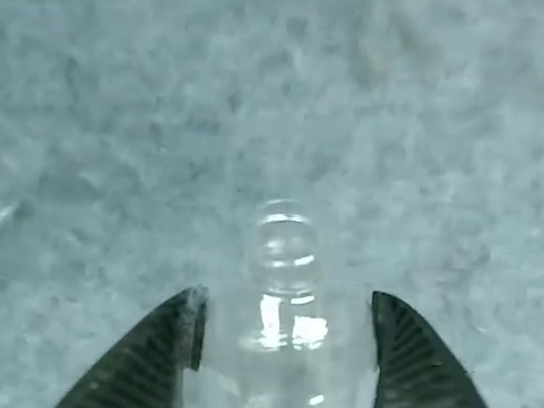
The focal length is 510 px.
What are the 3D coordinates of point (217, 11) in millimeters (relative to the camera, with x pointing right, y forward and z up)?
(-16, 149, 56)

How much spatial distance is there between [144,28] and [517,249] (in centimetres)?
13.6

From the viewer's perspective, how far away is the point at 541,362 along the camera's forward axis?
176mm

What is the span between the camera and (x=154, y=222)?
0.525ft

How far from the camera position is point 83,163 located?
15.5cm

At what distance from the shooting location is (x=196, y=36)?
15.0 cm

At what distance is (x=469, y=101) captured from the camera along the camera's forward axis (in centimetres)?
15.7

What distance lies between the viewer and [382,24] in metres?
0.151

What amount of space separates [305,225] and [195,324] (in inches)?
2.35

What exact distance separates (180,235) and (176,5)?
0.224 ft

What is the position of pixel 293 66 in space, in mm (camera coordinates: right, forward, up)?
(6, 153, 41)

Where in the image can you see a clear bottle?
(286, 254)

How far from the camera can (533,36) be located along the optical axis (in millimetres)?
153

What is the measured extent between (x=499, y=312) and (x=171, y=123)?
12.5 centimetres

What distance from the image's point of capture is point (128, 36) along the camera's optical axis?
0.489 ft
